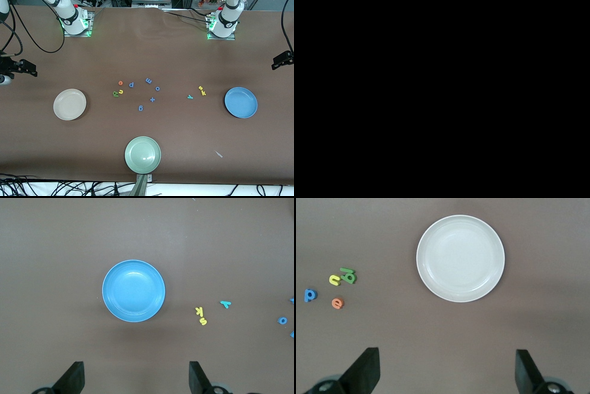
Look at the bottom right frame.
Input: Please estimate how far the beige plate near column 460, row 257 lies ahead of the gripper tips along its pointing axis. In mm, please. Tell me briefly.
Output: Approximately 382 mm.
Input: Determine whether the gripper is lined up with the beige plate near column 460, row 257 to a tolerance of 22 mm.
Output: Nope.
